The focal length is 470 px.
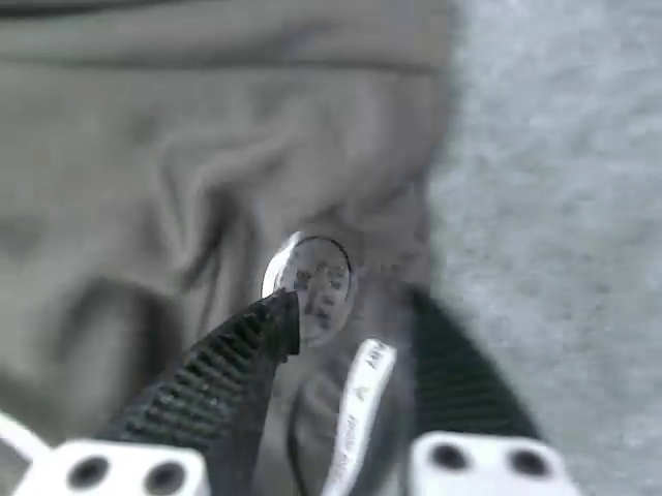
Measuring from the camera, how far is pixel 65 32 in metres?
0.111

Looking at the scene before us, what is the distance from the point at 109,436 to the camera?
0.263ft

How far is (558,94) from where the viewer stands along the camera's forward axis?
0.114 m

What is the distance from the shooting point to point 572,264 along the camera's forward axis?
0.130 meters

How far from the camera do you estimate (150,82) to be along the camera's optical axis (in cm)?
11.6

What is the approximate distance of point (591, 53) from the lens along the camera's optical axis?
0.362 ft

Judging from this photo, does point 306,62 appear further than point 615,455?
No

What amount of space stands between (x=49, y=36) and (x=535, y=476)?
0.443 ft

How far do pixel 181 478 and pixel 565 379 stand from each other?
0.392 ft

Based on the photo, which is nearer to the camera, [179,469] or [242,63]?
[179,469]

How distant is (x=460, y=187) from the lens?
12.3cm

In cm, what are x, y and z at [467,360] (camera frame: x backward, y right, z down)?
(-10.2, 3.1, 2.6)

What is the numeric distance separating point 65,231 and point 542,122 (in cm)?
12.6

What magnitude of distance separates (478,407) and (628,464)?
110mm

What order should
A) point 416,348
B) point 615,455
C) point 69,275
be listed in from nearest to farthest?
point 416,348, point 69,275, point 615,455

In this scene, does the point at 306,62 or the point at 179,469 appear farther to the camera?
the point at 306,62

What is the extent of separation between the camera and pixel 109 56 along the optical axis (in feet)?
0.370

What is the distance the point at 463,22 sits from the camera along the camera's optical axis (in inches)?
4.28

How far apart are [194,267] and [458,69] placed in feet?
0.278

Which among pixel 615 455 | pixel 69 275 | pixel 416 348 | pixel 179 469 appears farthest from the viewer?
pixel 615 455

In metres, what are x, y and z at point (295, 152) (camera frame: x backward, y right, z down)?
(-0.120, -0.008, -0.023)

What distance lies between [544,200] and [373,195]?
45 mm

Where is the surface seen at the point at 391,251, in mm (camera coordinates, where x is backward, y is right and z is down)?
(-127, 18, 3)
